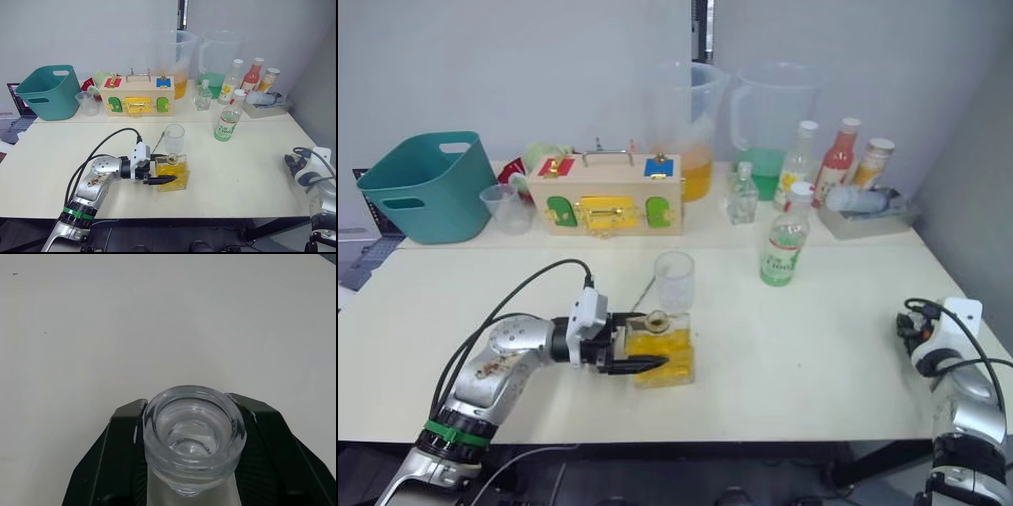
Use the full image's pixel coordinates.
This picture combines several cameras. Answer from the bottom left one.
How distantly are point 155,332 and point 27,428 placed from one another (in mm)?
80

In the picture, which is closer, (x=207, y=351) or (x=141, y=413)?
(x=141, y=413)

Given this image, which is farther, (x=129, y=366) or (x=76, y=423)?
(x=129, y=366)

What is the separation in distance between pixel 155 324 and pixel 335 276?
0.476ft

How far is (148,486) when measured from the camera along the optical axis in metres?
0.10

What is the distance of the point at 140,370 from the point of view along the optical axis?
0.451 ft

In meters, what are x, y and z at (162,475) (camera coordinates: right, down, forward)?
(-0.002, 0.026, 0.080)

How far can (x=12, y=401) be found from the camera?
0.12 meters

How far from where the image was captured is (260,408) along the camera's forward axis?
81 mm

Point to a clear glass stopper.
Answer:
[195,430]

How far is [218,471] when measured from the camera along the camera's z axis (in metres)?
0.07

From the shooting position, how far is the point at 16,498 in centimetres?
9.4

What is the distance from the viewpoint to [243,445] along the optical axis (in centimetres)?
7.4

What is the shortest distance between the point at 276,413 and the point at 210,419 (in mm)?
18

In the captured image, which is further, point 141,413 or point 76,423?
point 76,423

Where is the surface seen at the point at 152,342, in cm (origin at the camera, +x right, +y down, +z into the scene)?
(-0.8, -1.9, 15.2)

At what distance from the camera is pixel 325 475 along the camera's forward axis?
0.06 metres

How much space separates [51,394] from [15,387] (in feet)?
0.06
